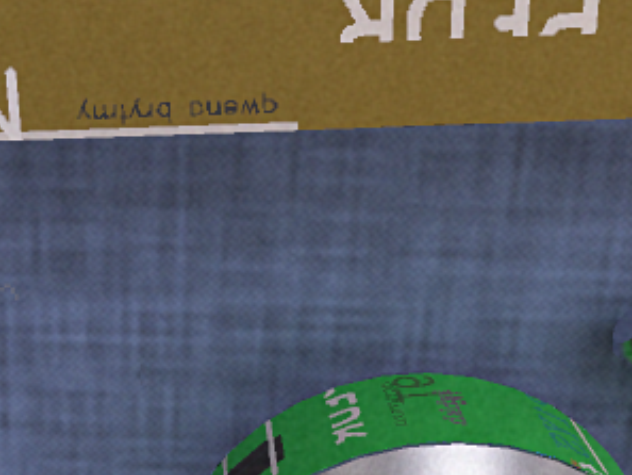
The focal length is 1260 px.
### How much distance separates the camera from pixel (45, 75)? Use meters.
Around 0.171 metres.

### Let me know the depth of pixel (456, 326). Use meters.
Around 0.214 metres.

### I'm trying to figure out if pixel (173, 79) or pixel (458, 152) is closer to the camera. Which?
Pixel (173, 79).

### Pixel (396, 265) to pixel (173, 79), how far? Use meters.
Around 0.056 metres.

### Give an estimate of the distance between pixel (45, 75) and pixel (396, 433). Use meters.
Around 0.074 metres.

